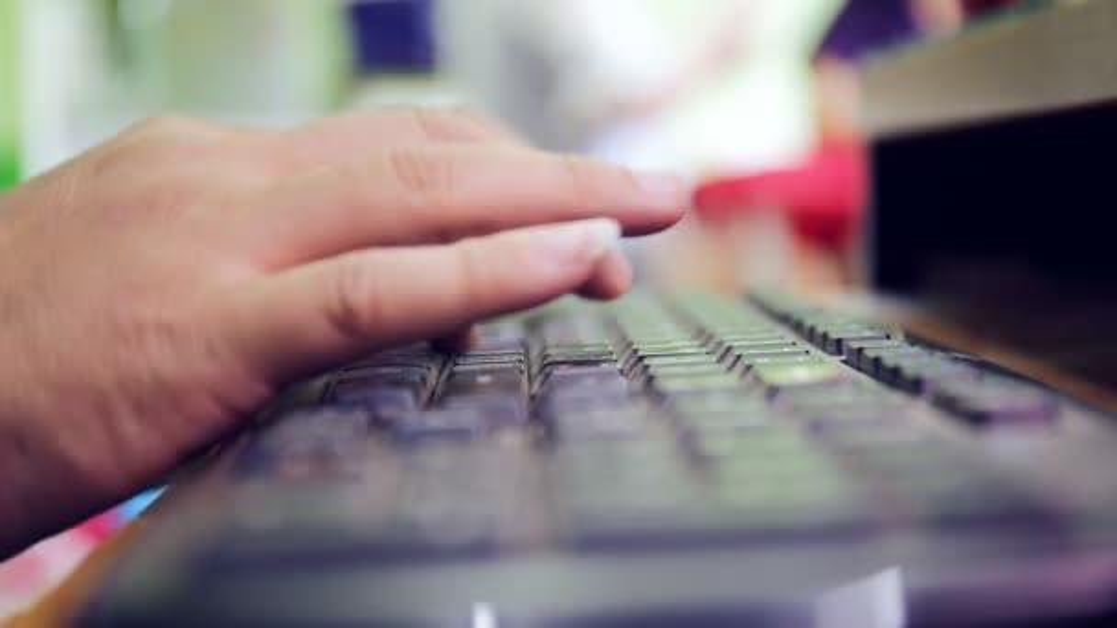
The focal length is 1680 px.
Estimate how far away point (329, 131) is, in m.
0.283
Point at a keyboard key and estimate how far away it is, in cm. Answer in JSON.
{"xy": [996, 403], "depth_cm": 19.7}
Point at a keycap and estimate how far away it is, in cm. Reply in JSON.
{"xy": [307, 443], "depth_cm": 19.6}
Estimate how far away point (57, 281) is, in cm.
23.7
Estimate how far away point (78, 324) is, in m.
0.230
